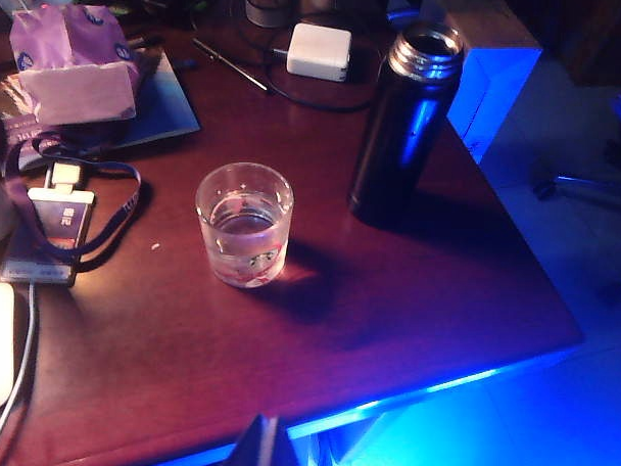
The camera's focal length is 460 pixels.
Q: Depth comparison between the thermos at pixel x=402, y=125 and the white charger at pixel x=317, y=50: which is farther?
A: the white charger
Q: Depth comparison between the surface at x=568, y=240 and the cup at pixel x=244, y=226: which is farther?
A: the surface at x=568, y=240
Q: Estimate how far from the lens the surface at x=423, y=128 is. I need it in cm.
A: I'd say 38cm.
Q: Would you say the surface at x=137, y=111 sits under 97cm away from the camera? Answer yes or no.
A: Yes.
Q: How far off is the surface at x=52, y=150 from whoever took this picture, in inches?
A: About 19in from the camera.
